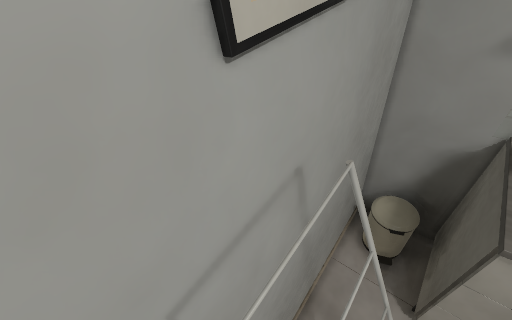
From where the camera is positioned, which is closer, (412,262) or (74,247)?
(74,247)

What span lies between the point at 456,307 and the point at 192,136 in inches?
49.65

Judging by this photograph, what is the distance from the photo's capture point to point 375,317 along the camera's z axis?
4.106ft

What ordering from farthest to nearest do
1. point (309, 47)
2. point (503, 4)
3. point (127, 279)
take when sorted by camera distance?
point (503, 4)
point (309, 47)
point (127, 279)

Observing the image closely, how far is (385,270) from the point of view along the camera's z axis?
141.9 cm

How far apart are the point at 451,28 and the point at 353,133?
547 mm

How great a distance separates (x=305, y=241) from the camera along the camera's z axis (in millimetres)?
869

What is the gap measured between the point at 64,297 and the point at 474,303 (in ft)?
4.072

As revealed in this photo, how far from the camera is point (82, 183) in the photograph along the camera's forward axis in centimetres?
19.5

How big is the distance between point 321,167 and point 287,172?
229 mm

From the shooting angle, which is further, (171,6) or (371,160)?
(371,160)

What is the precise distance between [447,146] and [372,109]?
48.2 centimetres

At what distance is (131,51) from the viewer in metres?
0.189

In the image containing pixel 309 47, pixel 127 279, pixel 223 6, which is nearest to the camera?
pixel 223 6

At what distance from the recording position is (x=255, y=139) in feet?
1.226

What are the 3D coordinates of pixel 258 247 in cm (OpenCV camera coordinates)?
(0.6, 21.2, 53.7)

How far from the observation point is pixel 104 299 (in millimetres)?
253

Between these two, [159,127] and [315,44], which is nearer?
[159,127]

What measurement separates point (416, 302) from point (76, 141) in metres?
1.740

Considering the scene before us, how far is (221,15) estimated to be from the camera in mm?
227

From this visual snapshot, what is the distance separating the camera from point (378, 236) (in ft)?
4.455

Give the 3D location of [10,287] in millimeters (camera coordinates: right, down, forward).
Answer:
(-199, 103, 180)

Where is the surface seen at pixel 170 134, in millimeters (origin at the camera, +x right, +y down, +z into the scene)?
(-94, -28, 245)
